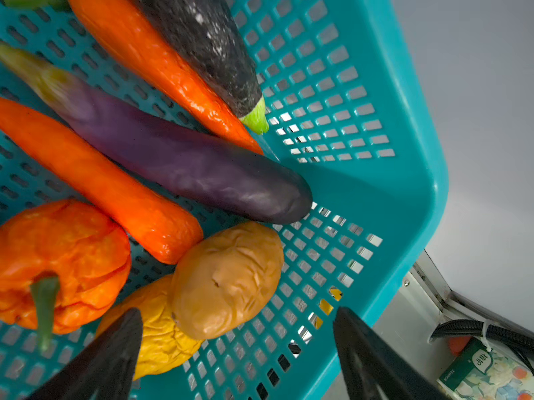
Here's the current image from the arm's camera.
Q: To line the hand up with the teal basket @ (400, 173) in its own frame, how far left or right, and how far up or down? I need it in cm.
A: Right by 10.3cm, up by 3.4cm.
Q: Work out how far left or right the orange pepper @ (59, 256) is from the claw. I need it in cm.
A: Left by 8.5cm.
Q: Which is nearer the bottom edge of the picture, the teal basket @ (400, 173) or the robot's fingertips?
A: The robot's fingertips.
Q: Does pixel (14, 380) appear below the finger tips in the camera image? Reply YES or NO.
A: YES.
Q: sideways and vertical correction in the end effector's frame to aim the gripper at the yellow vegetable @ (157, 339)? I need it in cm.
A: Left by 5.1cm, down by 5.7cm.
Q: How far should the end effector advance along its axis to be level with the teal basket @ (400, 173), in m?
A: 0.067m.
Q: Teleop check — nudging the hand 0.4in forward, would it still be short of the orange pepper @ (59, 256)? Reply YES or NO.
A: YES.
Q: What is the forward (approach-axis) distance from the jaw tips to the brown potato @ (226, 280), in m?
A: 0.025m.
